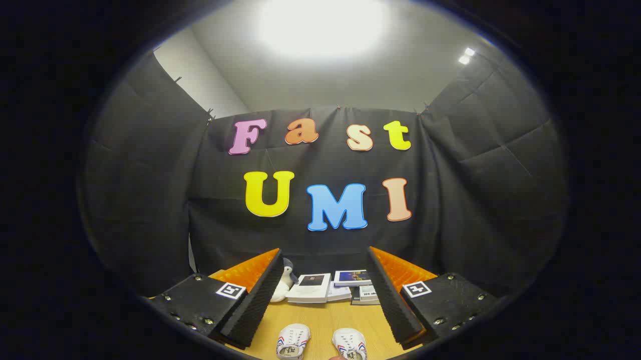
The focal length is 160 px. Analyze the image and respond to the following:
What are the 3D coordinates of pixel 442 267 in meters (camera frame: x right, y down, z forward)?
(0.692, 0.551, 0.664)

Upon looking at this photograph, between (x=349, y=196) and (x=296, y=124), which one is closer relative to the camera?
(x=349, y=196)

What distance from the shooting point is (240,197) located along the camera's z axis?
98.7 centimetres

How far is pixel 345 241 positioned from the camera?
91.3 cm

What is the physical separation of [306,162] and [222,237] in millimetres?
822

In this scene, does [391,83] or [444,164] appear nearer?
[444,164]

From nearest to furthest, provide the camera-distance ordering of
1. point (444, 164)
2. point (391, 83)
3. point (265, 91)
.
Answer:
point (444, 164) < point (391, 83) < point (265, 91)

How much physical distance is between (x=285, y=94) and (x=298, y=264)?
282.1 centimetres

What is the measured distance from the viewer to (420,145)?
1.02 m

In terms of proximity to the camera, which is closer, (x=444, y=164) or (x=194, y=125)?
(x=444, y=164)

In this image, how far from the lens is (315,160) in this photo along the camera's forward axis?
1.05 meters

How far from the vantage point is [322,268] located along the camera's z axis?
0.87m

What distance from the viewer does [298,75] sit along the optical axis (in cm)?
194.8

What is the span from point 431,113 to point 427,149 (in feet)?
1.20

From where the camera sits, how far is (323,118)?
115.2 cm

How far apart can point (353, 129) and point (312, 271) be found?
1.13 meters

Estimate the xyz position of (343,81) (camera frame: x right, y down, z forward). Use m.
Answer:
(0.293, -1.887, 2.054)

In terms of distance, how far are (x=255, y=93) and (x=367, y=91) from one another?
6.300 ft

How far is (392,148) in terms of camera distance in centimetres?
105.3

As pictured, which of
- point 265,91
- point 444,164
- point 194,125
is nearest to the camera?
point 444,164

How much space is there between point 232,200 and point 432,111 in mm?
1647

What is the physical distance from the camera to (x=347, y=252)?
89.4cm

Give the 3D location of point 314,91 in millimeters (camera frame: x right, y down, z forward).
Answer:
(-170, -1810, 2290)
